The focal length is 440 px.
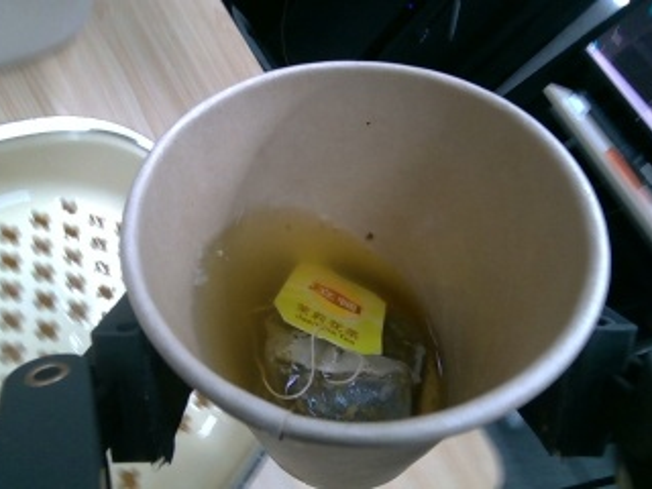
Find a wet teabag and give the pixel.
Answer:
(335, 375)

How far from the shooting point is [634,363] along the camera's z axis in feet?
0.235

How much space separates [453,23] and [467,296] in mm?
1711

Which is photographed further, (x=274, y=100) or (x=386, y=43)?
(x=386, y=43)

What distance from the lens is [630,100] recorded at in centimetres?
144.7

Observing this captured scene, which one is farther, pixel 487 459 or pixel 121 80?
pixel 487 459

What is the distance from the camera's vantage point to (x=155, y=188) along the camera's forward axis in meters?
0.074

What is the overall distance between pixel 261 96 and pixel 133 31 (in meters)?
0.403

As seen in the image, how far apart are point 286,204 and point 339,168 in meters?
0.017

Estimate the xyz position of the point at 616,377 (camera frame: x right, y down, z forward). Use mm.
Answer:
(46, 21, 72)

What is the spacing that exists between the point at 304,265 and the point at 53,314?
0.302ft

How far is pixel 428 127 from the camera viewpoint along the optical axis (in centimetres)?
9.5

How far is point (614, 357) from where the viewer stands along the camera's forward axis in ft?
0.235

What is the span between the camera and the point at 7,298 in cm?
14.1

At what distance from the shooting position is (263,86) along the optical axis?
3.42 inches

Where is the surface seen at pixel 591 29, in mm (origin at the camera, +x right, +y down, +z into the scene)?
(836, -679, 1432)

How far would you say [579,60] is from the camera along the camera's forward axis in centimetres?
147.0

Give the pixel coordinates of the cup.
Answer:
(361, 184)

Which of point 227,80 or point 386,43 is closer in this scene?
point 227,80
